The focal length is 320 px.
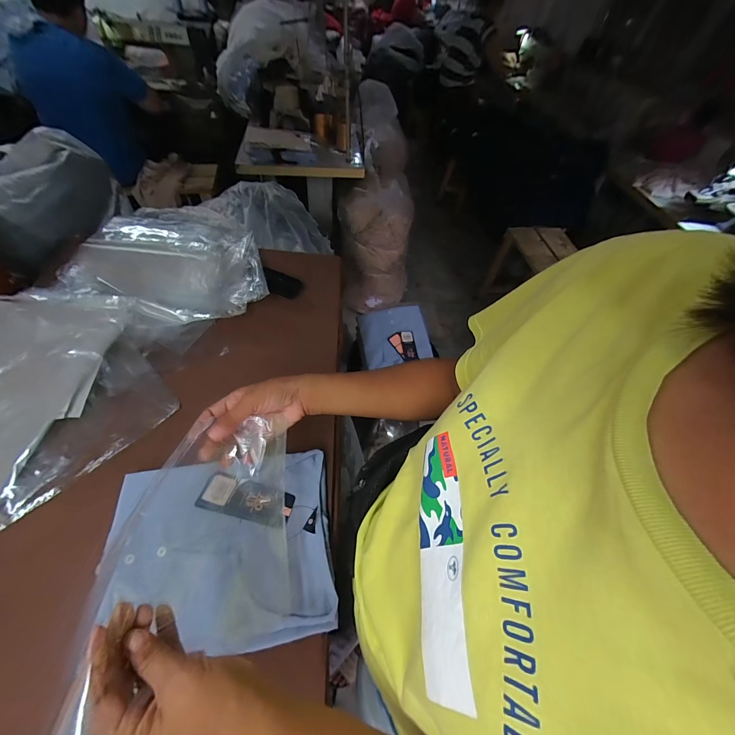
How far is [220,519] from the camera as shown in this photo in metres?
0.42

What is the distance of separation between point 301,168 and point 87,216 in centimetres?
74.8

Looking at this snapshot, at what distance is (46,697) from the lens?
345 millimetres

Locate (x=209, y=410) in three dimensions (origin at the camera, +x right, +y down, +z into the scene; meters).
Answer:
(-0.189, 0.051, 0.380)

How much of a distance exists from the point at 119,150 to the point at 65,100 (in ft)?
0.83

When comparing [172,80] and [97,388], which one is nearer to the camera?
[97,388]

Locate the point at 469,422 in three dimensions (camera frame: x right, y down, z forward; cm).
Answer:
(7.6, 4.1, 23.7)

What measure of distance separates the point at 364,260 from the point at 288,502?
127.6 centimetres

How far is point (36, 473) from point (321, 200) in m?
1.60

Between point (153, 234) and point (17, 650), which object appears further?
point (153, 234)

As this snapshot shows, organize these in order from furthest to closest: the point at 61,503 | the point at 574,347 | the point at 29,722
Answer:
the point at 61,503, the point at 29,722, the point at 574,347

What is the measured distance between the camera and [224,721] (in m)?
0.22

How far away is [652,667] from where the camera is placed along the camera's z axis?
112 millimetres

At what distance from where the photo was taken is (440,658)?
0.17 meters

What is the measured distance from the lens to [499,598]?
16.6cm

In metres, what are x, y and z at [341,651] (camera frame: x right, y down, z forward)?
(-0.044, 0.482, 0.539)

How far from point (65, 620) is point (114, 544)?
0.11 meters

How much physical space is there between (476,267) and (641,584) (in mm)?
2180

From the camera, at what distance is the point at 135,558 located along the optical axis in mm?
381

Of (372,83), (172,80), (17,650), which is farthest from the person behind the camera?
(172,80)

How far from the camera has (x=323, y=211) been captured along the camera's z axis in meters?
1.72

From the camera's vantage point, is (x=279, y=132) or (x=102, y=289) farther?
(x=279, y=132)

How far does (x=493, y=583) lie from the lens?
0.564ft
